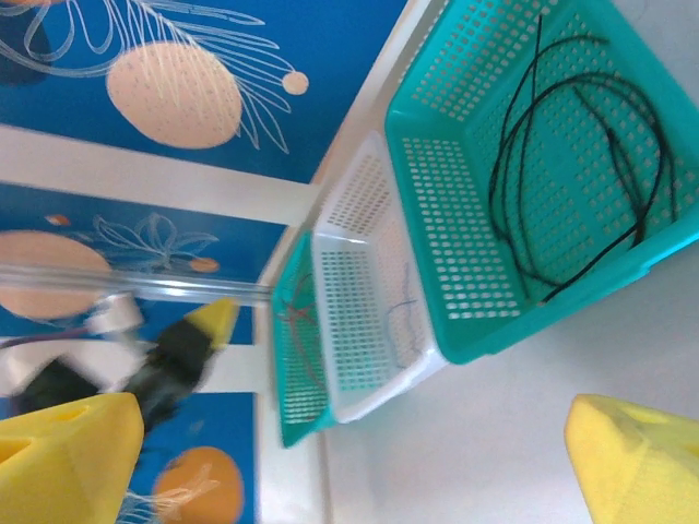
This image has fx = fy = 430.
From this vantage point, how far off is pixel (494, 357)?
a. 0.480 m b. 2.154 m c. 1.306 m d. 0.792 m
a

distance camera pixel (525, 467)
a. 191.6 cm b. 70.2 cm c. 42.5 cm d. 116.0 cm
c

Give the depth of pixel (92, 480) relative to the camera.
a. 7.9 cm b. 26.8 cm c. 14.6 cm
a

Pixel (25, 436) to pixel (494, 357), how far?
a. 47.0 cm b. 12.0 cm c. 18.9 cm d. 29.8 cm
a

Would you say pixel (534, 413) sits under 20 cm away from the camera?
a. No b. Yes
a

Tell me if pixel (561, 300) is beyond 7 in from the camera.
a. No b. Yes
b

